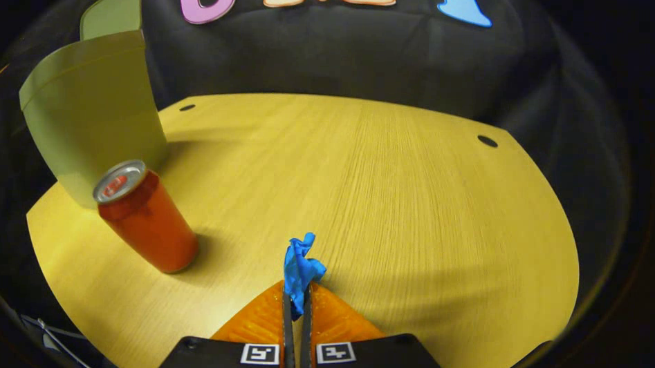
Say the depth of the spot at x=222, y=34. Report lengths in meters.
It's 0.48 m away.
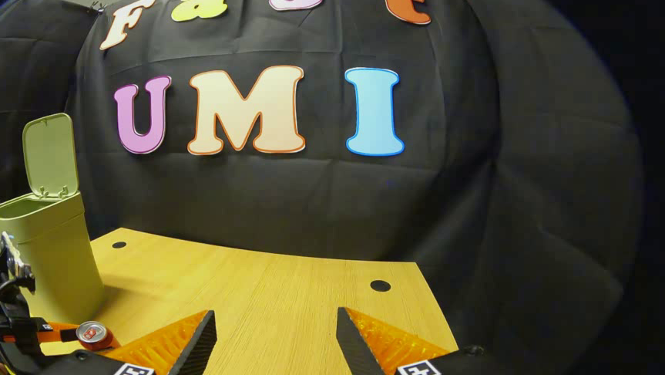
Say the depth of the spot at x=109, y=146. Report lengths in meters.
It's 0.63 m away.
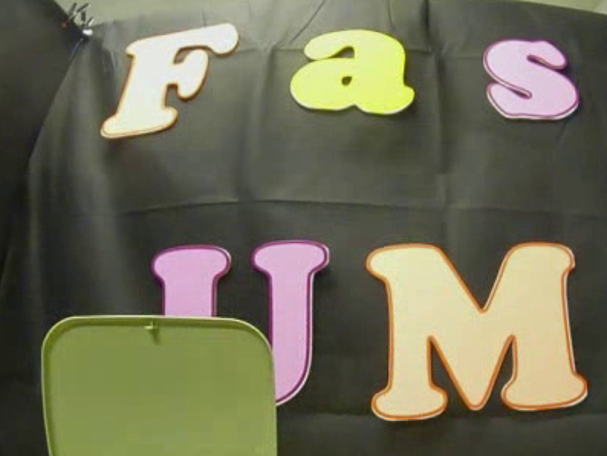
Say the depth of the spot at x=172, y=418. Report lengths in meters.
It's 0.34 m away.
